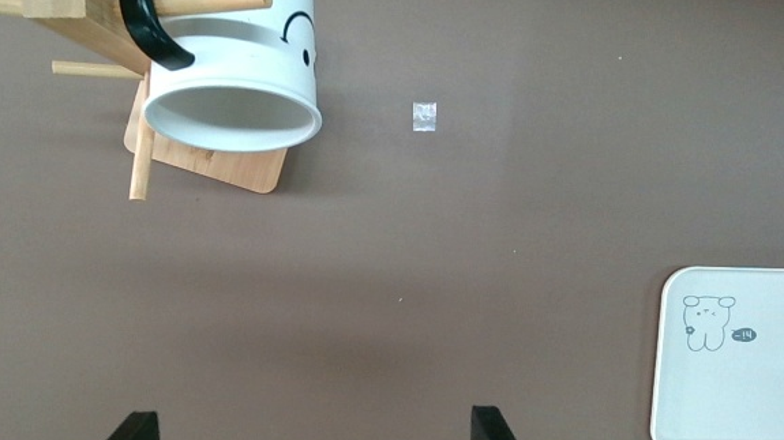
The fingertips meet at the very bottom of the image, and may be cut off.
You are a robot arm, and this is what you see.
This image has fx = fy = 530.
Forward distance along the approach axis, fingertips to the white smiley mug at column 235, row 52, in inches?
about 4.0 in
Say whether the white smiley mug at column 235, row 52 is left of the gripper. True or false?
true
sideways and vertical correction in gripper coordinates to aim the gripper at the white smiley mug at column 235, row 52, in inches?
1.8 in left, 5.3 in up
